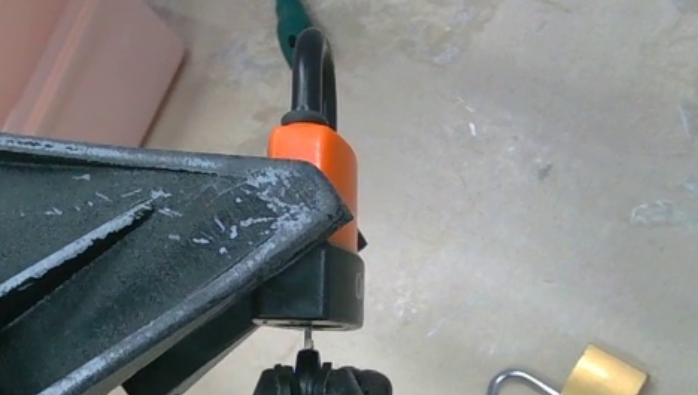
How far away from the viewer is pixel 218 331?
16.8 centimetres

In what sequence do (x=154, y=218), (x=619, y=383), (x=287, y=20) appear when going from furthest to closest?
(x=287, y=20) > (x=619, y=383) > (x=154, y=218)

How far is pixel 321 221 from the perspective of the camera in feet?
0.396

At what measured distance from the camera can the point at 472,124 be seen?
405 mm

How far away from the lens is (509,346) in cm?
35.4

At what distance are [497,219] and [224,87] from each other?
9.63 inches

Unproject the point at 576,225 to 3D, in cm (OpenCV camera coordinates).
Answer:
(12.4, 1.6, 35.9)

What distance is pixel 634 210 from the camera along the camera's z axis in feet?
1.144

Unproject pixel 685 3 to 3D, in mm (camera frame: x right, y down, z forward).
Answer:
(185, -106, 372)

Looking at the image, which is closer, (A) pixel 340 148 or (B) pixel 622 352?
(A) pixel 340 148

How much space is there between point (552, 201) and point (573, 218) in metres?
0.015

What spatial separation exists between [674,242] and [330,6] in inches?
11.21

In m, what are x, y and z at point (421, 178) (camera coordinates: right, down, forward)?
(0.045, -0.012, 0.409)

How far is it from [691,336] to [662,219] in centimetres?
6.1

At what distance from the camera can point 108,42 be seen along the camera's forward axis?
1.501 ft

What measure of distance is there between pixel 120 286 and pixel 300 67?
2.45 inches

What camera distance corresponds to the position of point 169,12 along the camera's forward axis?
564 mm

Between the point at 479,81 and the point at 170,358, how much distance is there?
0.299 m

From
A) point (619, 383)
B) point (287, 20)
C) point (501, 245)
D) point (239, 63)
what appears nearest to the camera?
point (619, 383)

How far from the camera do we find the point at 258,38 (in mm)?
508

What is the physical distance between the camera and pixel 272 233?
0.394 feet

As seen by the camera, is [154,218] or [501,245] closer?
[154,218]

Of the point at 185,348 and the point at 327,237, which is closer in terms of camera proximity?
the point at 327,237
